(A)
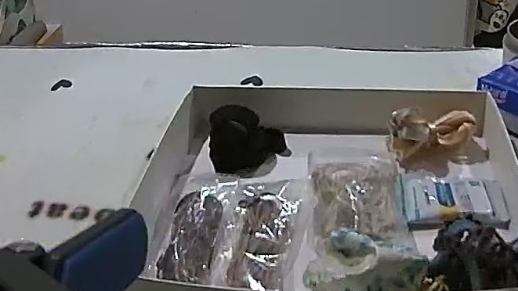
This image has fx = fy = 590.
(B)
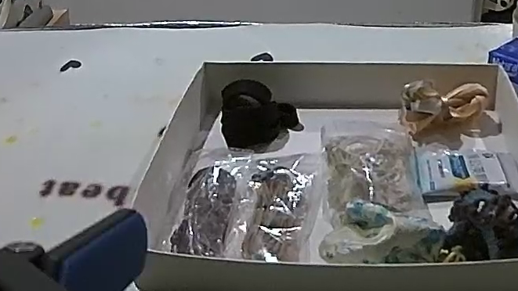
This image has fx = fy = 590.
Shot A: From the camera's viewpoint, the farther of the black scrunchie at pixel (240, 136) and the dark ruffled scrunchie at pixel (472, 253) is the black scrunchie.
